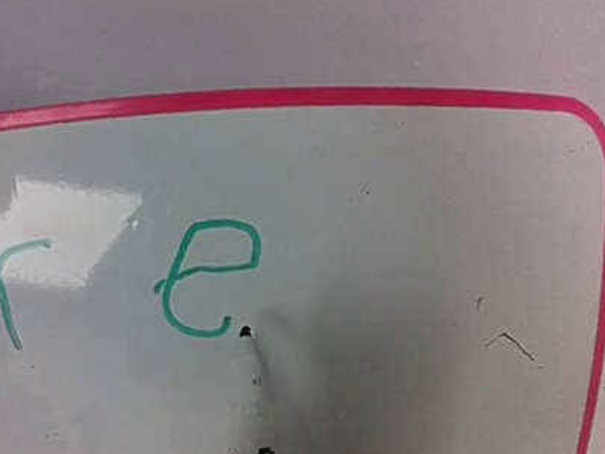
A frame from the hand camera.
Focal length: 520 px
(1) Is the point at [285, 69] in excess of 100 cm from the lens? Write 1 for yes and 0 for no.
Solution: 0
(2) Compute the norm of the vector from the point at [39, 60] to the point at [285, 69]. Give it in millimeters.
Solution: approx. 359 mm
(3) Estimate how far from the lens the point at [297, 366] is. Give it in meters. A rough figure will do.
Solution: approx. 0.15 m
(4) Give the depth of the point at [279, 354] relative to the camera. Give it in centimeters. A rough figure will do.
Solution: approx. 15 cm
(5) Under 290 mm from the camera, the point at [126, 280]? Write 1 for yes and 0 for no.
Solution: 1
